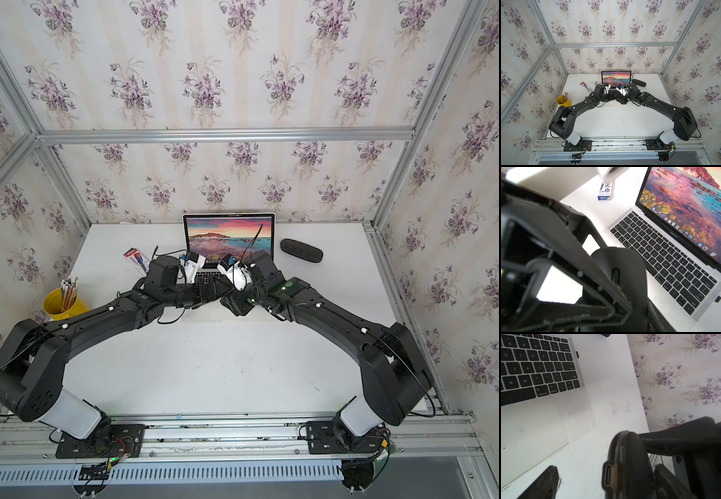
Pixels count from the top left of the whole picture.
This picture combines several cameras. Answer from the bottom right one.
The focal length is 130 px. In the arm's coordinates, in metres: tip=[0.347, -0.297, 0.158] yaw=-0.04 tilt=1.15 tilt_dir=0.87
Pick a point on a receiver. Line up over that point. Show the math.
Receiver: at (576, 354)
Where the gripper would land: (523, 459)
Offset right in the picture: about 0.072 m
Offset up in the picture: about 0.205 m
Picture right, in the arm's axes = (cos(yaw), sin(yaw)) = (cos(-0.04), sin(-0.04)) = (0.999, -0.040)
Picture up, in the arm's axes = (-sin(yaw), cos(yaw)) = (0.040, 0.999)
Move = offset right * picture right + offset up * picture up = 0.072 * (0.999, -0.040) + 0.205 * (0.040, 0.999) = (0.080, 0.202) m
Target = tip + move = (0.347, -0.297) + (0.080, 0.202) = (0.427, -0.095) m
Length of the move = sqrt(0.080^2 + 0.202^2) = 0.217 m
Lined up already (within 0.02 m)? 0.217 >= 0.02, so no
